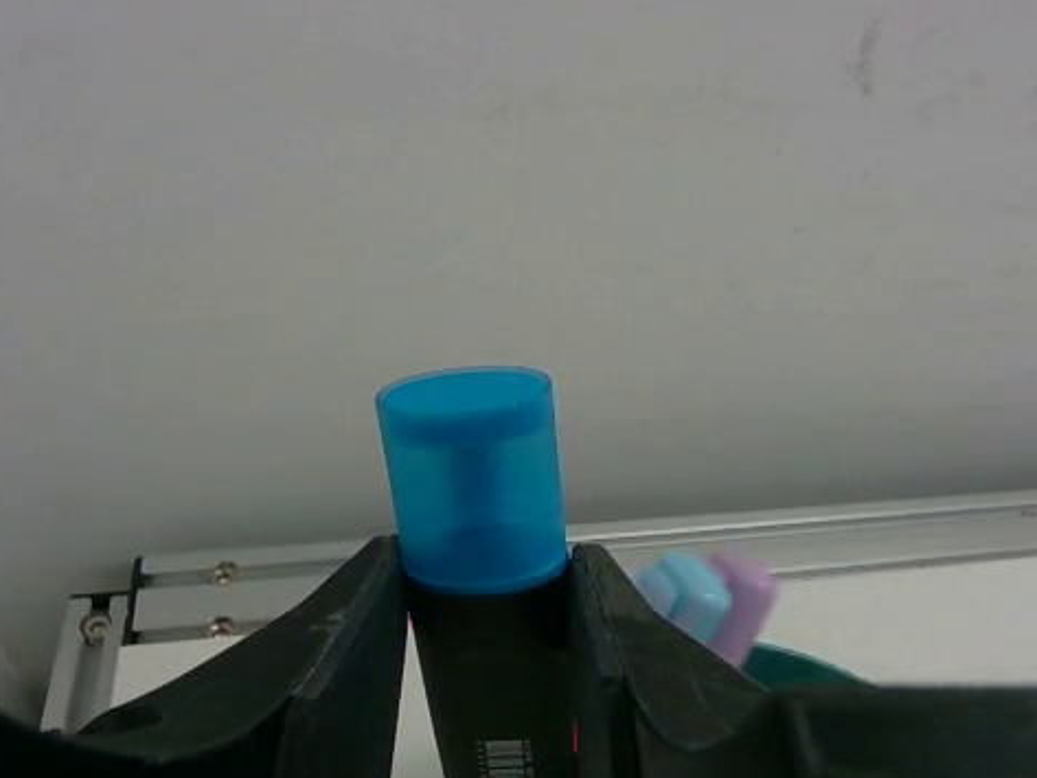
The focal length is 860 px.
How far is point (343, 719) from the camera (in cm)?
10.1
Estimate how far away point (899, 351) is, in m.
0.414
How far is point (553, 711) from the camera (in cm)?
14.4
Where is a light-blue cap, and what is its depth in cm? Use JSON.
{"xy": [465, 432], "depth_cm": 12.0}
